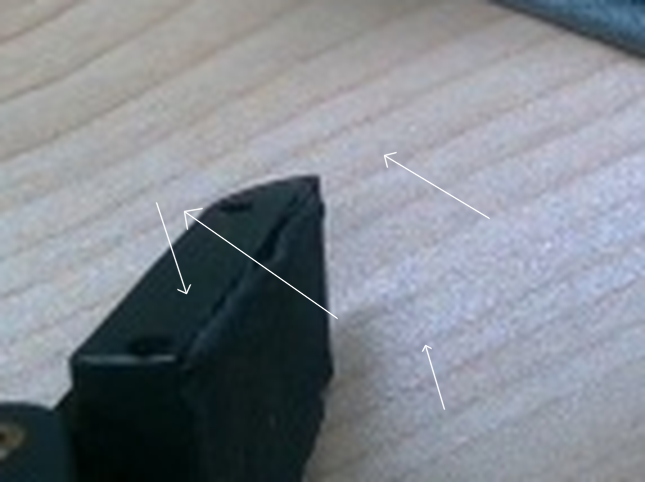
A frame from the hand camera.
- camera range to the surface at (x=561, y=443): 4 inches
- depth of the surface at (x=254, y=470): 3 inches
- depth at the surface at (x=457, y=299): 4 inches
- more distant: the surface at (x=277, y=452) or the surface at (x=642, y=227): the surface at (x=642, y=227)
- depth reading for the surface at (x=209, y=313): 3 inches
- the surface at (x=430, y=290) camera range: 4 inches
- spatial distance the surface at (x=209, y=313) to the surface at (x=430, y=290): 2 inches
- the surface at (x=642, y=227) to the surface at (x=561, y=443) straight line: 1 inch
